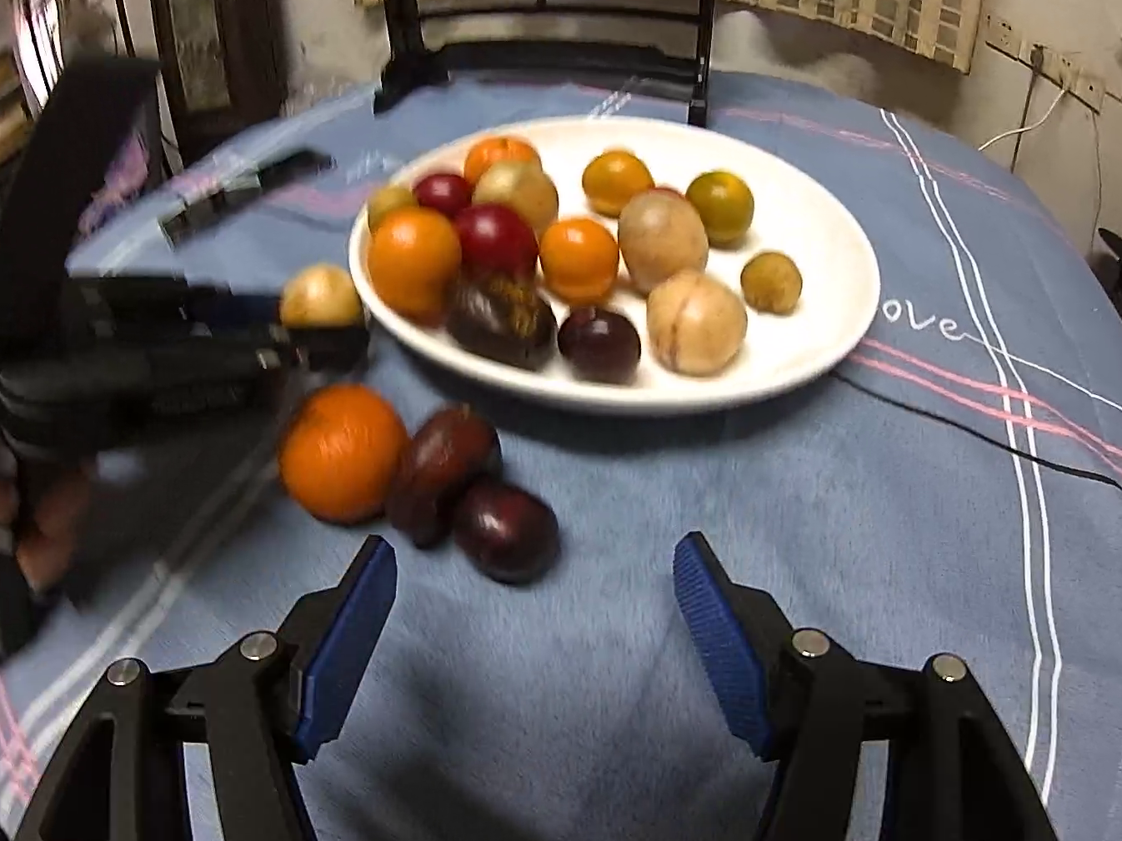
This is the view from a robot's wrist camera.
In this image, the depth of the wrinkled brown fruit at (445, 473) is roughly 5 in.
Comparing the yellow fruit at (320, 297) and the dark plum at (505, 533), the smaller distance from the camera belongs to the dark plum.
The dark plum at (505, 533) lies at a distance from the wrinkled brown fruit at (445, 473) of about 1 in.
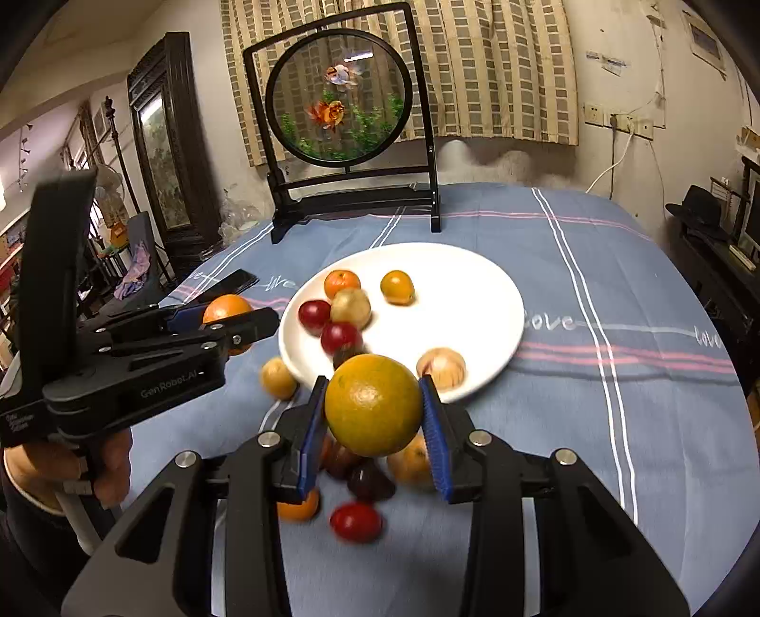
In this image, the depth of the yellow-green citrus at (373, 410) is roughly 4 in.
